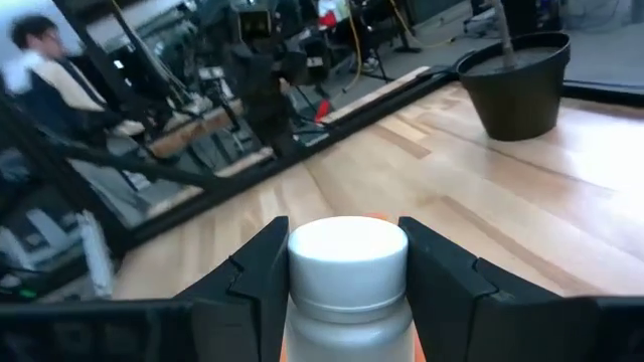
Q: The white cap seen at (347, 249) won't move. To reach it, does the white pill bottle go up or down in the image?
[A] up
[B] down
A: A
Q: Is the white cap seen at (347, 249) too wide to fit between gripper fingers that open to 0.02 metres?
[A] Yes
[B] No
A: A
